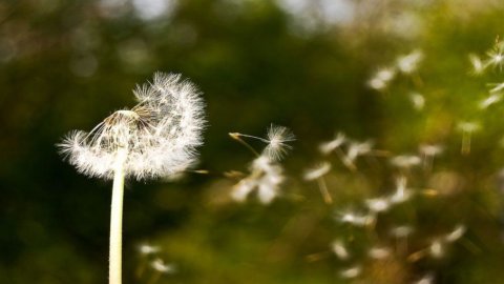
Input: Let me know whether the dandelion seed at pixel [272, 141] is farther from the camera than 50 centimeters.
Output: Nope.
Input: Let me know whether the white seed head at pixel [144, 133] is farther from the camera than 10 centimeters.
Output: Yep.
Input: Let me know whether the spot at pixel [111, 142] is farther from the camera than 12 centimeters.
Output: Yep.
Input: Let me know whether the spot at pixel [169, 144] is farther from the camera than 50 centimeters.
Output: Nope.
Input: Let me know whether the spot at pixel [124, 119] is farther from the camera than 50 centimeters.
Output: Nope.
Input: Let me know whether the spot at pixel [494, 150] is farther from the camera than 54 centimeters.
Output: Nope.
